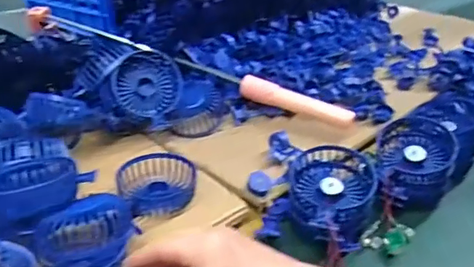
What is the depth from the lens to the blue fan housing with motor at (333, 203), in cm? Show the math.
Edges: (342, 146), (342, 253)
Real size parallel to the image plane ≈ 11.4 cm
Size in the image = 253 − 146 = 107 px
Focal length ≈ 490 px
Distance = focal length × real size / size in the image = 490 × 11.4 / 107 = 52.2 cm
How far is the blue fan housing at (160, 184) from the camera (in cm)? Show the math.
Edges: (116, 183), (196, 183)
Real size parallel to the image plane ≈ 9.0 cm
Size in the image = 196 − 116 = 80 px
Distance = focal length × real size / size in the image = 490 × 9.0 / 80 = 55.1 cm
